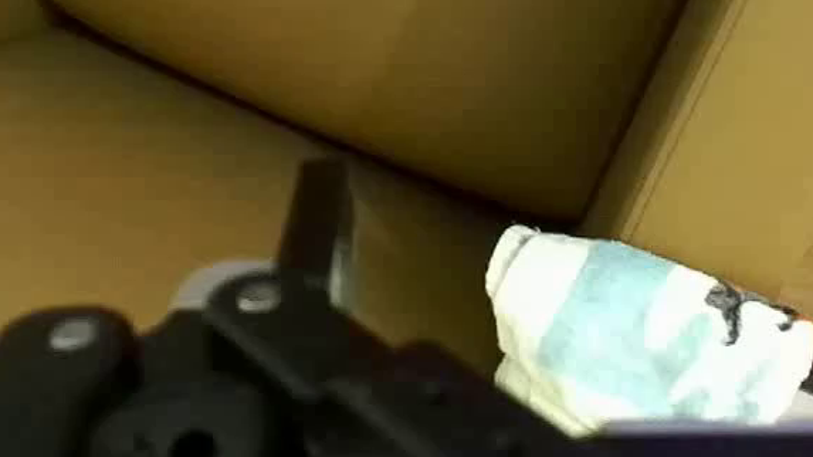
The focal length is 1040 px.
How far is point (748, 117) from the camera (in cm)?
57.9
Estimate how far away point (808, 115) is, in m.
0.57
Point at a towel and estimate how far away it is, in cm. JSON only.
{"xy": [647, 325], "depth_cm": 59.4}
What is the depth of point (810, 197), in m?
0.59
